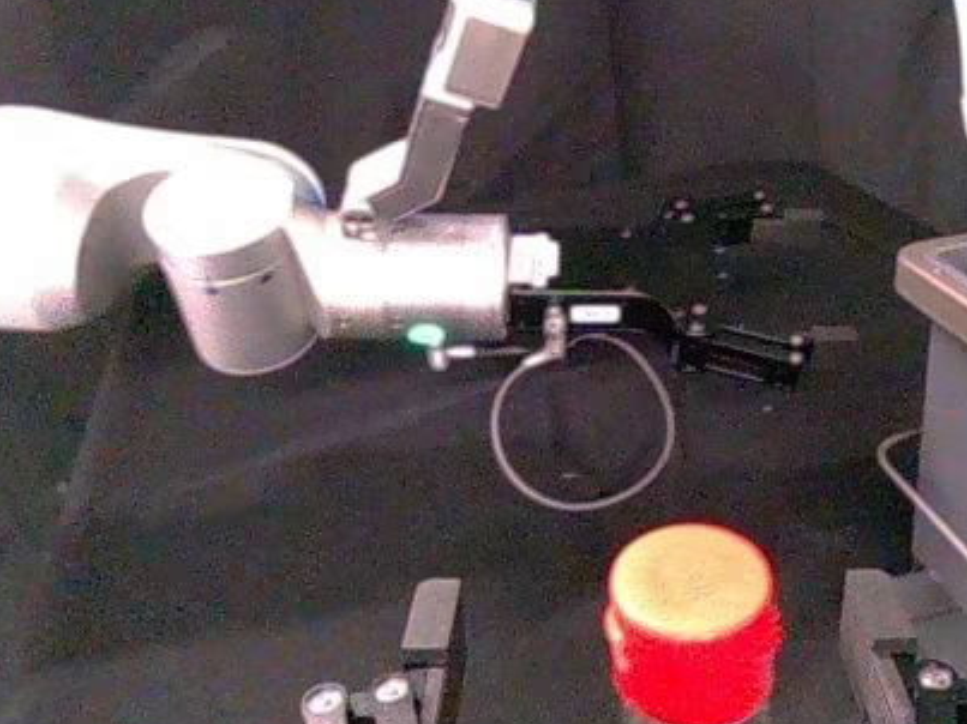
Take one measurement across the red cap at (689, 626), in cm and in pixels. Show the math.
Actual size ~ 3.0 cm
Opposite edges: (608, 636), (777, 617)
Apparent size = sqrt((777 - 608)**2 + (636 - 617)**2) = 170 px
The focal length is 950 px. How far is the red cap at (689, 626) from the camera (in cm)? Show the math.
Distance = focal length * actual size / apparent size = 950 * 3.0 / 170 = 16.8 cm
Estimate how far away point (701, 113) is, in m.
0.87
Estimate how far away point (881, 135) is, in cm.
90.2
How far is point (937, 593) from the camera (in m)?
0.37
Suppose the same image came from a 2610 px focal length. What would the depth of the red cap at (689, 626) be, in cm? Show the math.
Distance = focal length * actual size / apparent size = 2610 * 3.0 / 170 = 46.1 cm
